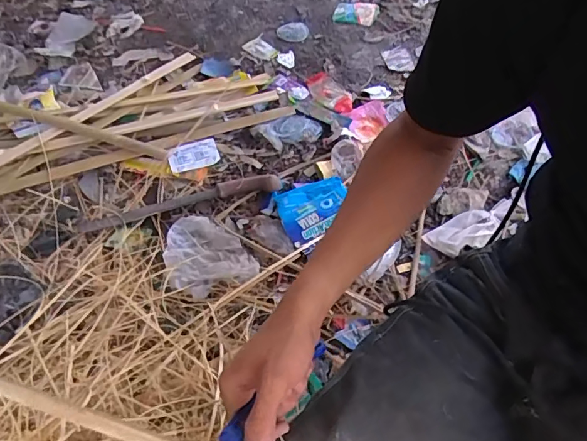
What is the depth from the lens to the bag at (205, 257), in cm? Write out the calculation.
Edges: (163, 261), (258, 261)
Physical size across the line of sight ~ 17.3 cm
Size in pixels = 258 - 163 = 95 px
Focal length ~ 450 px
Distance from the camera = focal length * physical size / size in pixels = 450 * 17.3 / 95 = 81.9 cm
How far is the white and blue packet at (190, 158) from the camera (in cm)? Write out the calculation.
Edges: (168, 162), (218, 150)
Physical size across the line of sight ~ 11.4 cm
Size in pixels = sqrt((218 - 168)**2 + (162 - 150)**2) = 51 px
Distance from the camera = focal length * physical size / size in pixels = 450 * 11.4 / 51 = 100.6 cm
